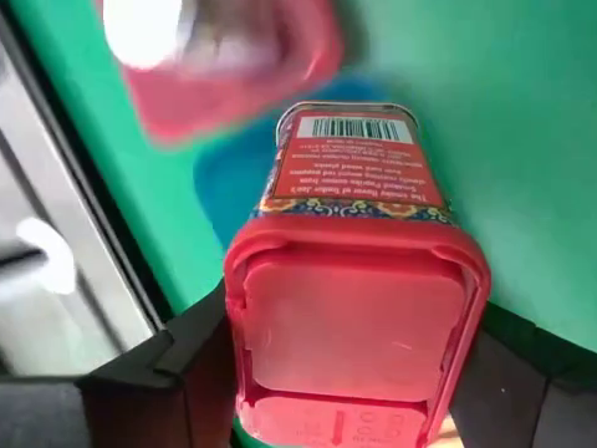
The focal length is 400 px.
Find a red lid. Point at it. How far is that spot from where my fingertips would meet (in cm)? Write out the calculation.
Where the fingertips would meet: pixel (333, 299), depth ≈ 11.0 cm
Red lid: pixel (357, 293), depth ≈ 7.3 cm
Forward = object depth − fingertip depth = 7.3 − 11.0 = -3.7 cm
Right of the fingertips ≈ 0.1 cm
Down from the fingertips ≈ -0.8 cm
Straight-line distance = √(forward² + right² + down²) = √((-3.7)² + 0.1² + (-0.8)²) = 3.8 cm
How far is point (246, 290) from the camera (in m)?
0.07
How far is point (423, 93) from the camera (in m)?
0.25
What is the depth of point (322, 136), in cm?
10.6
